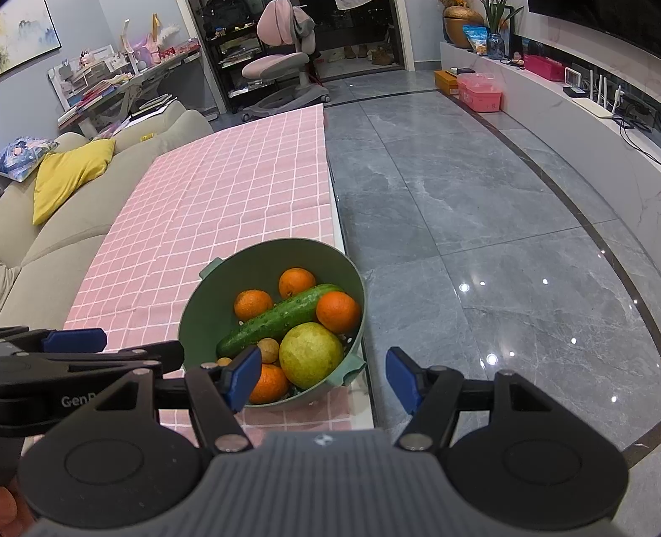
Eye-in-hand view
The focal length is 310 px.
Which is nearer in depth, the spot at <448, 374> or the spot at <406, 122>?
The spot at <448, 374>.
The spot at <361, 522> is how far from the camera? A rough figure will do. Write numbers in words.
Three centimetres.
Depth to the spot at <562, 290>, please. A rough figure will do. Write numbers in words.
Seventy-four centimetres.
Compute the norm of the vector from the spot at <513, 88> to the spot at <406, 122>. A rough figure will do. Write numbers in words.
Seventy-one centimetres.
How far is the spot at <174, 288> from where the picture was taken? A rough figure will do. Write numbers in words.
Forty-six centimetres.
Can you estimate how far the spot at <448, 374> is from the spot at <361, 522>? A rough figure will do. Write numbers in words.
Six centimetres.
